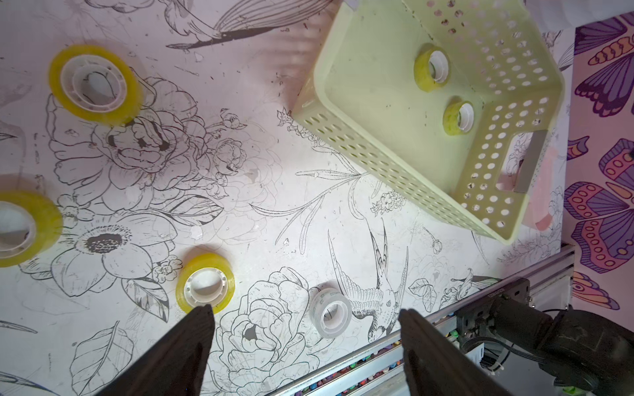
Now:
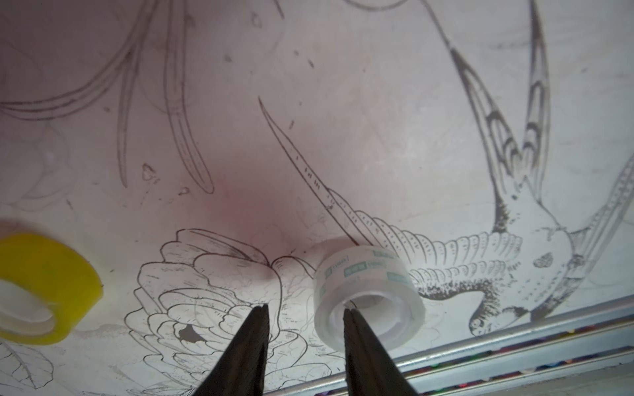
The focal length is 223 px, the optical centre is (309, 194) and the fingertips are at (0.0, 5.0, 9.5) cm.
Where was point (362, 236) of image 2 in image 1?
[341, 282]
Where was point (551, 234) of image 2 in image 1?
[390, 292]
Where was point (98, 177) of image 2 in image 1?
[268, 238]
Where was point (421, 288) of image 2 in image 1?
[355, 311]
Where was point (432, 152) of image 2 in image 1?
[364, 256]
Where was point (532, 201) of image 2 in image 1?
[385, 278]
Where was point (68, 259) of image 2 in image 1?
[231, 270]
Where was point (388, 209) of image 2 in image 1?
[350, 273]
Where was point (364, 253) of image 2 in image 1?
[339, 290]
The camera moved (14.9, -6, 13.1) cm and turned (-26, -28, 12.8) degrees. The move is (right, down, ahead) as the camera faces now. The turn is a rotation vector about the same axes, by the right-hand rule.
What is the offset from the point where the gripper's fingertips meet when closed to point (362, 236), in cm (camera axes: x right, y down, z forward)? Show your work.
Same point in image 1: (341, 282)
Lens distortion: small
With the camera's turn undone = (341, 282) rotated by (26, 28, -12.8) degrees = (477, 158)
Shift in x = 477 − 362 = 115 px
Pixels from centre = 477 − 309 = 168 px
Depth = (focal length × move right − pixels from centre × move ahead) ÷ shift = (223 × 14.9 − 168 × 13.1) ÷ 115 = (3322.7 − 2200.8) ÷ 115 = 1121.9 ÷ 115 = 9.8 cm
Right of the camera = (x − centre x) × depth ÷ focal length = (362 − 309) × 9.8 ÷ 223 = 2.3 cm
Down from the camera = (y − centre y) × depth ÷ focal length = (236 − 194) × 9.8 ÷ 223 = 1.8 cm
Offset = (right, down, depth) − fingertips = (2.3, 1.8, 9.8) − (0.0, 5.0, 9.5) = (2.3, -3.2, 0.3) cm
If I closed now, would that point be between the fingertips? no
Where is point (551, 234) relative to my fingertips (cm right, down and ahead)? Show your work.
Same point in image 1: (390, 292)
Lens distortion: small, but non-square pixels can throw off triangulation
Depth by eye ≈ 9.6 cm
Right of the camera = (x − centre x) × depth ÷ focal length = (551 − 309) × 9.6 ÷ 223 = 10.4 cm
Down from the camera = (y − centre y) × depth ÷ focal length = (234 − 194) × 9.6 ÷ 223 = 1.7 cm
Offset = (right, down, depth) − fingertips = (10.4, 1.7, 9.6) − (0.0, 5.0, 9.5) = (10.4, -3.3, 0.1) cm
If I closed now, would that point be between the fingertips? no
